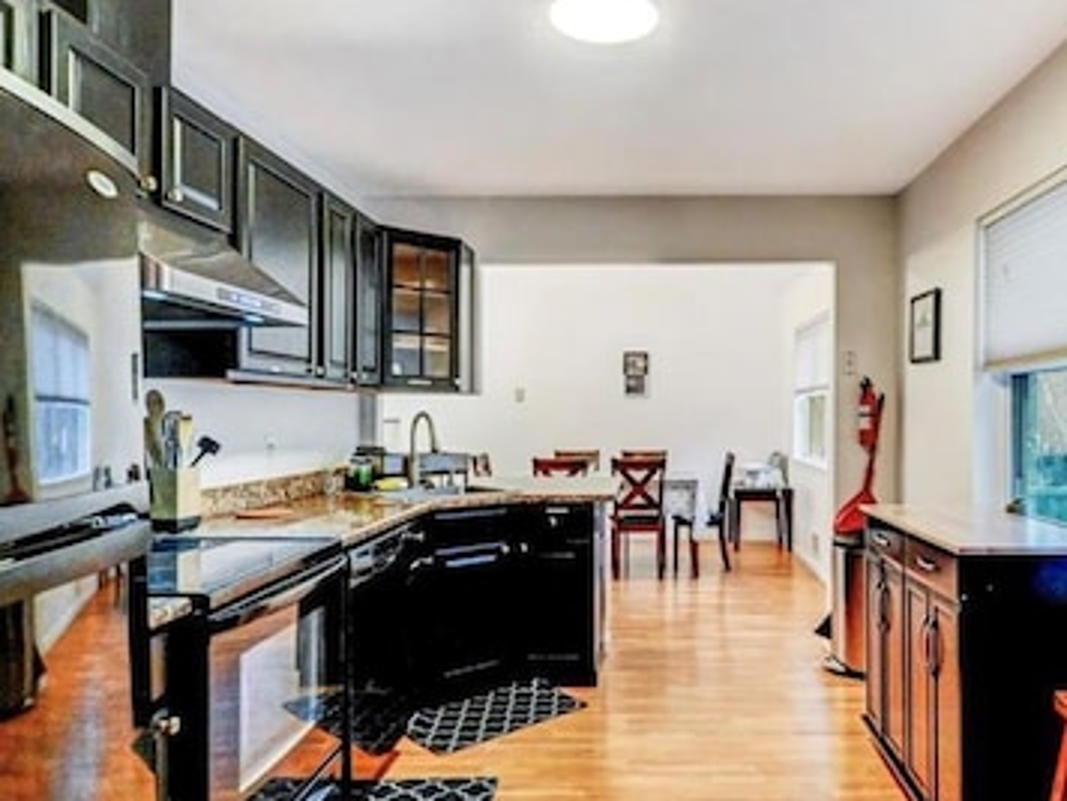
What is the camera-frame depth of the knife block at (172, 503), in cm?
252.9
